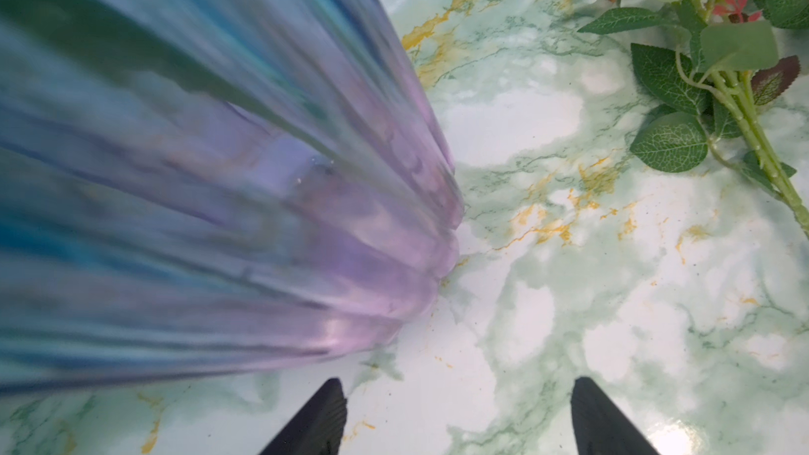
The green stem at 741,105 within 50 cm of the fingers' ends? True or false?
Answer: true
